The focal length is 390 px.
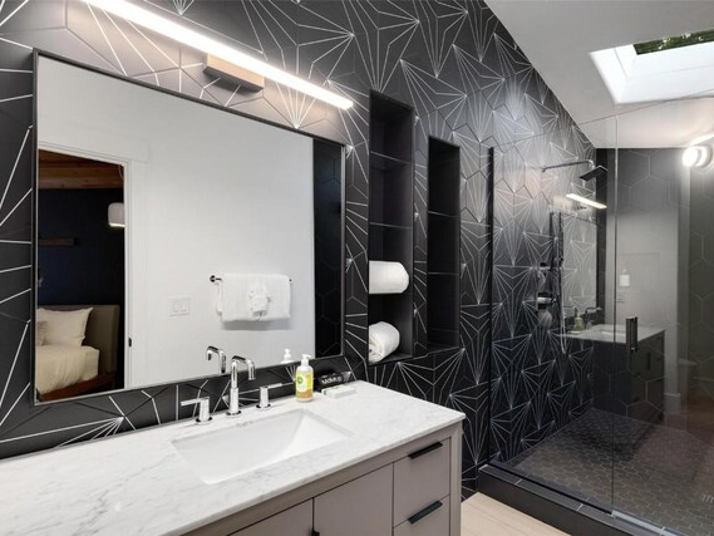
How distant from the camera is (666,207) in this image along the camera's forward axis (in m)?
2.31

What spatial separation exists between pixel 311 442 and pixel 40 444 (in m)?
0.75

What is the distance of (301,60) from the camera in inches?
64.4

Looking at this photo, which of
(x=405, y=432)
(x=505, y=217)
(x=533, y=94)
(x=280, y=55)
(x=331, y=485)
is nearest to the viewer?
(x=331, y=485)

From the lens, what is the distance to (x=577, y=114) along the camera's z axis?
11.3 feet

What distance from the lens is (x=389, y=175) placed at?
219 centimetres

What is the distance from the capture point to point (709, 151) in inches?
82.2

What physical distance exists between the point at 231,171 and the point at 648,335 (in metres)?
2.61

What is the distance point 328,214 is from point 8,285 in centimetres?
108

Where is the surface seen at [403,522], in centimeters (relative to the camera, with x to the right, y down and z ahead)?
(14, 78, 120)

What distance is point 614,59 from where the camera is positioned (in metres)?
3.04

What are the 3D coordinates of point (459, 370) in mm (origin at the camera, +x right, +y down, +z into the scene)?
(623, 621, 2353)

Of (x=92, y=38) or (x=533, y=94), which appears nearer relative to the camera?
(x=92, y=38)

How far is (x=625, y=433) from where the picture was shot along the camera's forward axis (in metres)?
2.56

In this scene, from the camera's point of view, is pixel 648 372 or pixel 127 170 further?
pixel 648 372

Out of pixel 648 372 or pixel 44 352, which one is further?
pixel 648 372

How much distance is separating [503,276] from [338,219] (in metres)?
1.42

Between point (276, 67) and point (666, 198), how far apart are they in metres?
2.32

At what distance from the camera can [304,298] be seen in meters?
1.69

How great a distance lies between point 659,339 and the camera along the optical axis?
2357 millimetres

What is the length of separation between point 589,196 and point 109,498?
3.13 metres

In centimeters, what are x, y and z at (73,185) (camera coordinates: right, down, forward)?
(-80, -23, 114)

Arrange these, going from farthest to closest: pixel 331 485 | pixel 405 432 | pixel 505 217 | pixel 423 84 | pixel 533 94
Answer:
pixel 533 94, pixel 505 217, pixel 423 84, pixel 405 432, pixel 331 485
